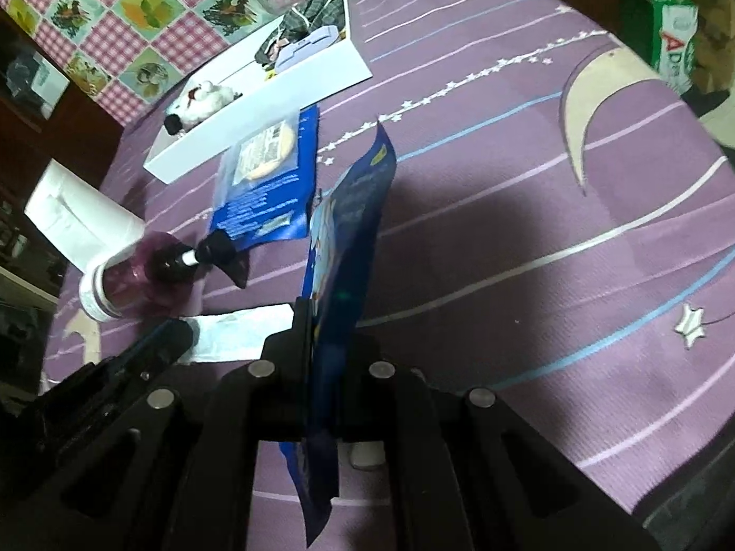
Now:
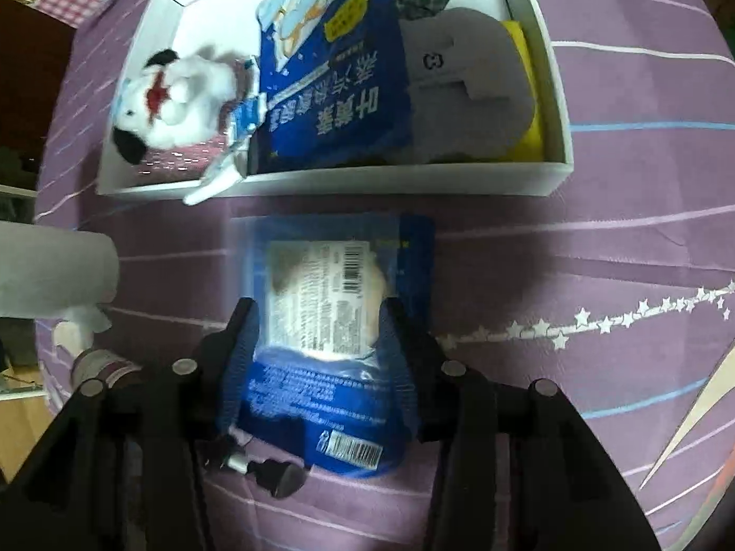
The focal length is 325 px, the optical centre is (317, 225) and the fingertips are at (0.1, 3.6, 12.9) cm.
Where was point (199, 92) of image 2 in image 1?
[215, 90]
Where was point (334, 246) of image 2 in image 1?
[269, 128]
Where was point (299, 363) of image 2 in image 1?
[247, 189]
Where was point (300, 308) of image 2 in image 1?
[251, 155]
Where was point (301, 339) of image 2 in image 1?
[249, 169]
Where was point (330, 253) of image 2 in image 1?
[267, 131]
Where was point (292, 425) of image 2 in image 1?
[241, 238]
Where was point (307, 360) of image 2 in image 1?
[251, 183]
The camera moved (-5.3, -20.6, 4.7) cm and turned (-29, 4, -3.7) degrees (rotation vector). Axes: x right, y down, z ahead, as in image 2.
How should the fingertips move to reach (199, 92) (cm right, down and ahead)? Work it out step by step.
Match in image 1: (215, 90)
Lens distortion: too large to triangulate
Estimated depth ≈ 13.9 cm
Right of the camera ≈ -5.6 cm
Down from the camera ≈ -6.4 cm
From the fingertips = (right, down, depth) − fingertips = (-5.6, -6.4, 13.9) − (0.1, 3.6, 12.9) = (-5.7, -10.0, 1.0) cm
Between the fingers? no
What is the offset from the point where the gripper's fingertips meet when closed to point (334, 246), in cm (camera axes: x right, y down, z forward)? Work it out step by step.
Match in image 1: (269, 128)
Lens distortion: small
Without the rotation = (269, 128) rotated by (29, -4, 3.7) degrees = (238, -117)
Disparity in y = -117 − 246 = -363 px
Pixels from centre = -117 − 225 = -342 px
Depth = (focal length × move down − pixels from centre × move ahead) / disparity = (325 × (-20.6) − (-342) × 4.7) / (-363) = (-6695 − (-1607.4)) / (-363) = -5087.6 / (-363) = 14.0 cm
Right of the camera = (x − centre x) × depth / focal length = (334 − 317) × 14.0 / 325 = 0.7 cm
Down from the camera = (y − centre y) × depth / focal length = (246 − 225) × 14.0 / 325 = 0.9 cm
From the fingertips = (right, down, depth) − fingertips = (0.7, 0.9, 14.0) − (0.1, 3.6, 12.9) = (0.6, -2.7, 1.1) cm
Between the fingers? no
